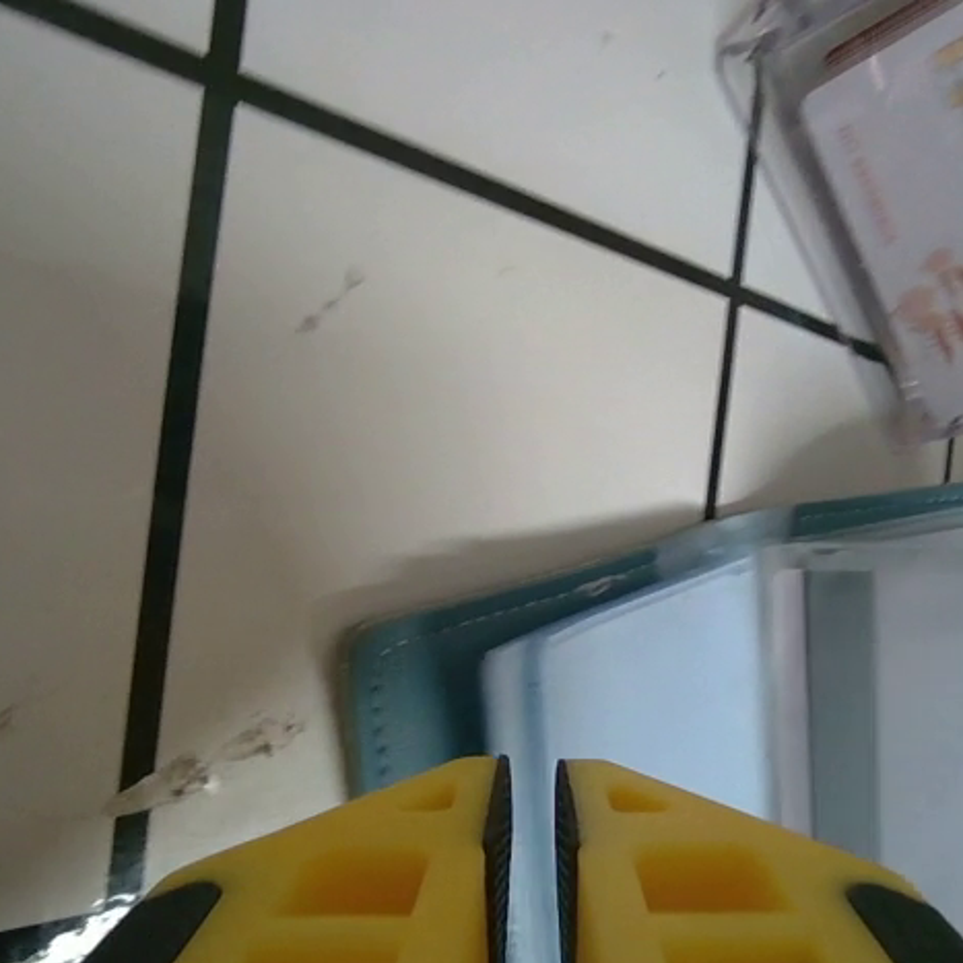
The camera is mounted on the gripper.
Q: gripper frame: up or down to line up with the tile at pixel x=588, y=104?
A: Up.
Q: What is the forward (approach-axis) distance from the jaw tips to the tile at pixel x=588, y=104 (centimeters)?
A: Around 7.8 centimeters.
